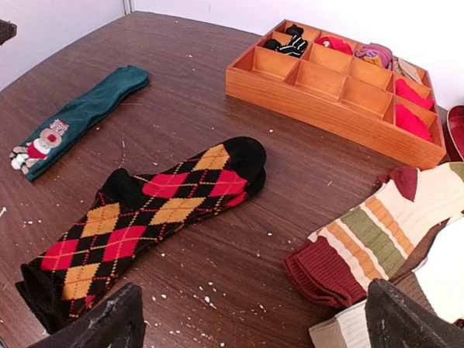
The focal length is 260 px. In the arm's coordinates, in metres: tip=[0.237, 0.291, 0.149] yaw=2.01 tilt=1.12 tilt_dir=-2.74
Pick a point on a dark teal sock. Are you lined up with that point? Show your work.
Dark teal sock: at (59, 132)
Going straight down, the gripper lands at: (244, 327)
Error right in the picture ≈ -0.273 m
Error up in the picture ≈ 0.216 m
Picture right, in the arm's axes = (cos(yaw), sin(yaw)) = (cos(2.01), sin(2.01)) = (-0.425, 0.905)
Picture up, in the arm's axes = (-sin(yaw), cos(yaw)) = (-0.905, -0.425)
Move = error right * picture right + error up * picture up = -0.273 * (-0.425, 0.905) + 0.216 * (-0.905, -0.425) = (-0.079, -0.339) m
New position = tip + move = (0.237, 0.291) + (-0.079, -0.339) = (0.158, -0.048) m
Length of the move = sqrt((-0.079)^2 + (-0.339)^2) = 0.348 m
Lined up (within 0.02 m)? 0.348 >= 0.02, so no
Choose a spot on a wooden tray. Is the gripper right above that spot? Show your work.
Wooden tray: at (328, 88)
Going straight down, the gripper lands at: (244, 327)
Error right in the picture ≈ 0.135 m
Error up in the picture ≈ 0.342 m
Picture right, in the arm's axes = (cos(yaw), sin(yaw)) = (cos(2.01), sin(2.01)) = (-0.425, 0.905)
Picture up, in the arm's axes = (-sin(yaw), cos(yaw)) = (-0.905, -0.425)
Move = error right * picture right + error up * picture up = 0.135 * (-0.425, 0.905) + 0.342 * (-0.905, -0.425) = (-0.367, -0.023) m
New position = tip + move = (0.237, 0.291) + (-0.367, -0.023) = (-0.130, 0.268) m
Length of the move = sqrt((-0.367)^2 + (-0.023)^2) = 0.368 m
Lined up (within 0.02 m)? 0.368 >= 0.02, so no
